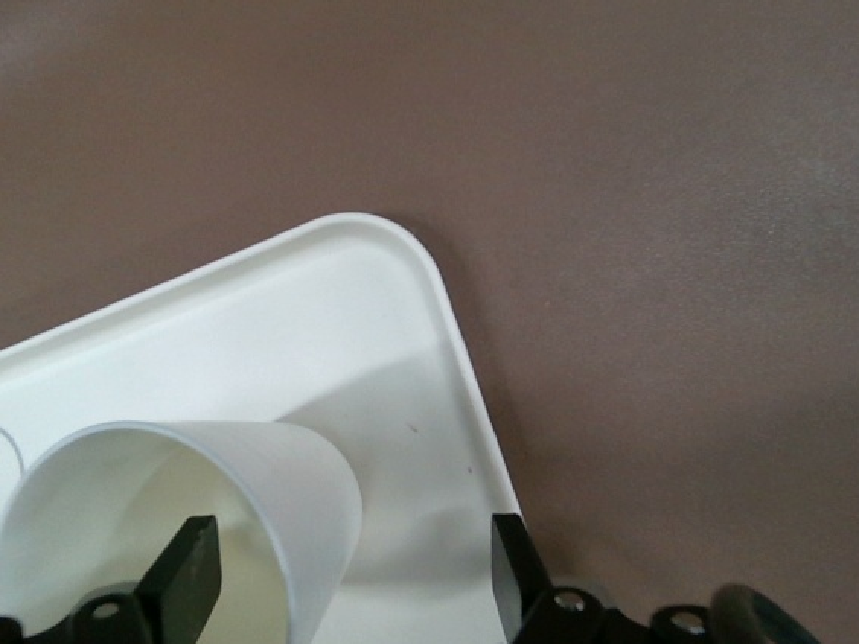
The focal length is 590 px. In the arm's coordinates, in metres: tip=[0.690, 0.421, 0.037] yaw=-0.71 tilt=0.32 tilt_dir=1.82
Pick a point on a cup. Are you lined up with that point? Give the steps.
Cup: pixel (95, 510)
Where the gripper would land: (353, 533)
Offset right in the picture ≈ -0.066 m
Offset up in the picture ≈ 0.008 m
Picture right, in the arm's axes = (cos(yaw), sin(yaw)) = (cos(-0.71), sin(-0.71)) = (0.758, -0.652)
Picture up, in the arm's axes = (-sin(yaw), cos(yaw)) = (0.652, 0.758)
Move = offset right * picture right + offset up * picture up = -0.066 * (0.758, -0.652) + 0.008 * (0.652, 0.758) = (-0.045, 0.049) m
Target = tip + move = (0.690, 0.421) + (-0.045, 0.049) = (0.645, 0.470) m
Length of the move = sqrt((-0.045)^2 + 0.049^2) = 0.067 m
Lined up (within 0.02 m)? 0.067 >= 0.02, so no
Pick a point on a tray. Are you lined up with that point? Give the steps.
Tray: pixel (322, 328)
Where the gripper would land: (353, 533)
Offset right in the picture ≈ -0.022 m
Offset up in the picture ≈ 0.059 m
Picture right, in the arm's axes = (cos(yaw), sin(yaw)) = (cos(-0.71), sin(-0.71)) = (0.758, -0.652)
Picture up, in the arm's axes = (-sin(yaw), cos(yaw)) = (0.652, 0.758)
Move = offset right * picture right + offset up * picture up = -0.022 * (0.758, -0.652) + 0.059 * (0.652, 0.758) = (0.022, 0.059) m
Target = tip + move = (0.690, 0.421) + (0.022, 0.059) = (0.712, 0.480) m
Length of the move = sqrt(0.022^2 + 0.059^2) = 0.063 m
Lined up (within 0.02 m)? 0.063 >= 0.02, so no
